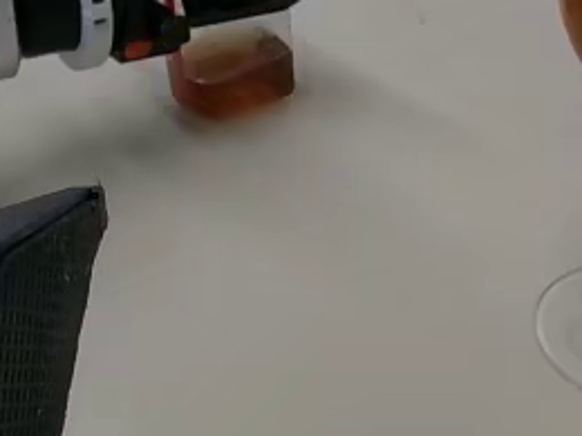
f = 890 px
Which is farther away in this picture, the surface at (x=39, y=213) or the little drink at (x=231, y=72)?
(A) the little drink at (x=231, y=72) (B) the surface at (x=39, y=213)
(A) the little drink at (x=231, y=72)

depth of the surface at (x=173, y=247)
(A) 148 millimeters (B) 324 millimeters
(B) 324 millimeters

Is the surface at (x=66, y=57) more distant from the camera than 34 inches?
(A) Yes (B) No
(B) No

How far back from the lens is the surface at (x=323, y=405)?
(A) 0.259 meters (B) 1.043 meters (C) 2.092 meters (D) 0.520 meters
(A) 0.259 meters

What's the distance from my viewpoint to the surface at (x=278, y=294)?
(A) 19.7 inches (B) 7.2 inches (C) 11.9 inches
(C) 11.9 inches

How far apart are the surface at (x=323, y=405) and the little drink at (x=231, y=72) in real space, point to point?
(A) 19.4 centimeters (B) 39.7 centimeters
(A) 19.4 centimeters

